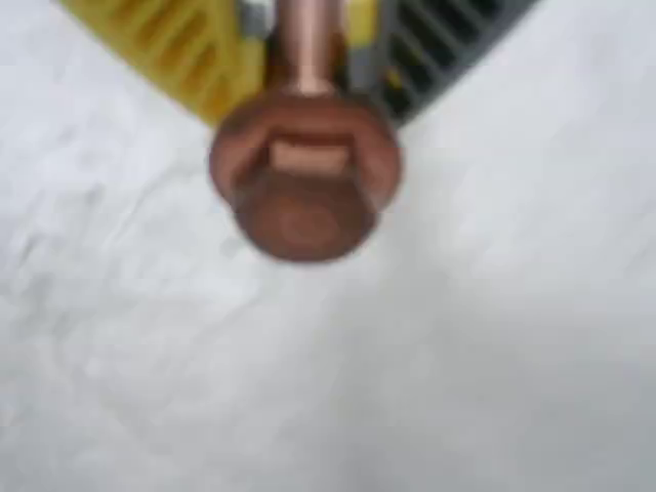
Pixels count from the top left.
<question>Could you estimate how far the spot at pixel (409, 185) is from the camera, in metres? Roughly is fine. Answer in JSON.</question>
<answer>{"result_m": 0.15}</answer>
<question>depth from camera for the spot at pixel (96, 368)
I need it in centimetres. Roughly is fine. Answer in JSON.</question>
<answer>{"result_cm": 17}</answer>
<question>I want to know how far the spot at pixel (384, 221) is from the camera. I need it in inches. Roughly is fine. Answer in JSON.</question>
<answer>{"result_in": 6}</answer>
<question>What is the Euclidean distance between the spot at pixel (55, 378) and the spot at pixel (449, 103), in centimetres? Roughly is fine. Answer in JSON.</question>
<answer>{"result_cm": 16}</answer>
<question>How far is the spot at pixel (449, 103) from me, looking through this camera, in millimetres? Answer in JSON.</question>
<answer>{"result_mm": 136}</answer>
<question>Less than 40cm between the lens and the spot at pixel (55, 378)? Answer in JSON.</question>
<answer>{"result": true}</answer>
